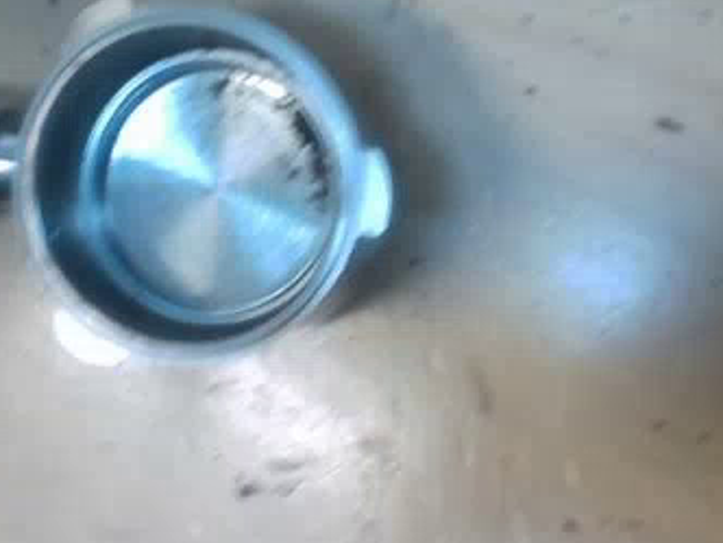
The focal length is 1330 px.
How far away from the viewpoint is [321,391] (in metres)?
0.251

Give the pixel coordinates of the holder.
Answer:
(53, 234)

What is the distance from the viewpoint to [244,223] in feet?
0.772

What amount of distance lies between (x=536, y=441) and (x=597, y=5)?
0.078m

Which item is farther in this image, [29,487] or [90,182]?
[29,487]

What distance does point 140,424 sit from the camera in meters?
0.261

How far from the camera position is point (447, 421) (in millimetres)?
244

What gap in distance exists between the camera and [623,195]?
0.234 meters

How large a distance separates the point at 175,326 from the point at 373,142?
0.171ft

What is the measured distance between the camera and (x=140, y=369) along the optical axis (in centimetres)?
26.1

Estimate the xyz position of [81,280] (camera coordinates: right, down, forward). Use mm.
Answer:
(-47, 1, 221)

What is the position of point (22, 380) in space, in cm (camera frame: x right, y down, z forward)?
(-6.9, 2.2, 26.8)

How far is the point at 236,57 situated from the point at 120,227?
0.122 ft

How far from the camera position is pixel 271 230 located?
0.768 feet

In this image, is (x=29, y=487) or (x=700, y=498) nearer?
(x=700, y=498)

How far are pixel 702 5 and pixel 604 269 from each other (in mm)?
48

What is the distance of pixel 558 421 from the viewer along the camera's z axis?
0.783 feet
